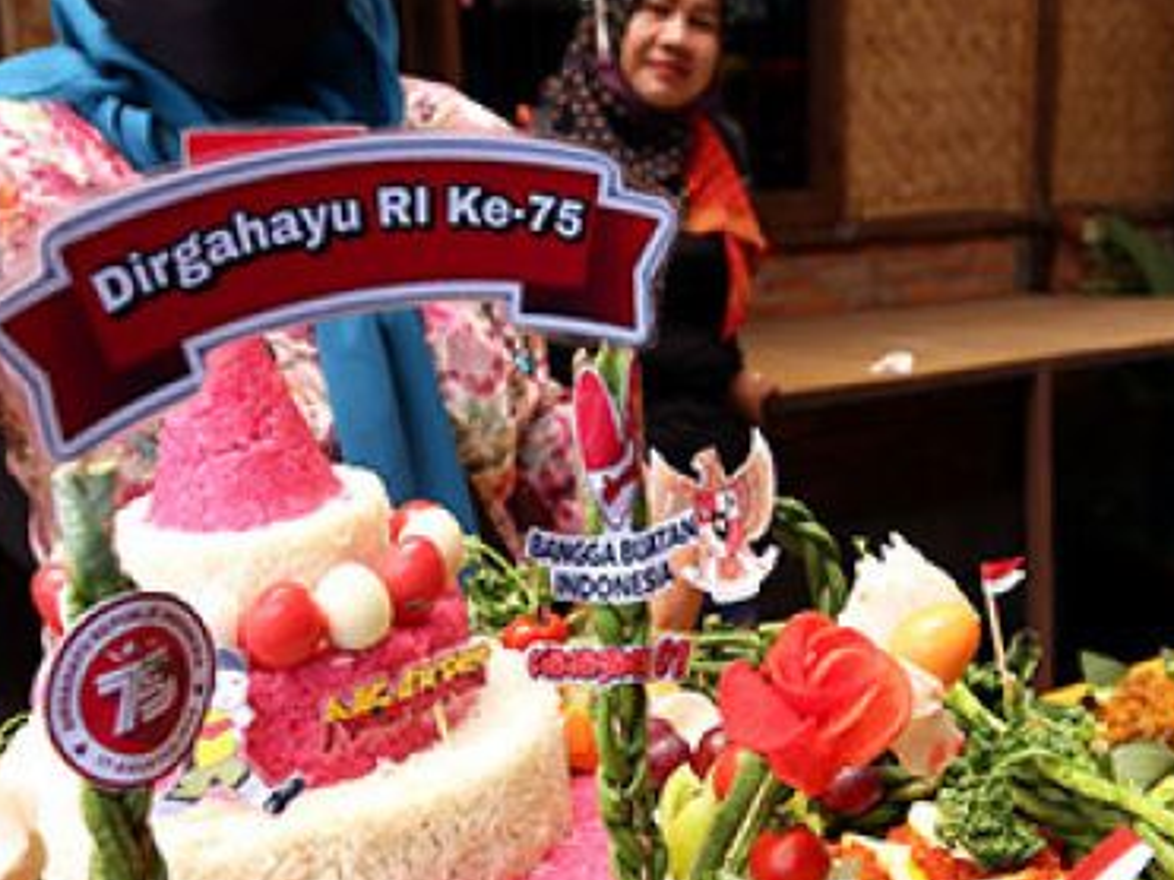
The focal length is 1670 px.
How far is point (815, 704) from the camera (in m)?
0.842
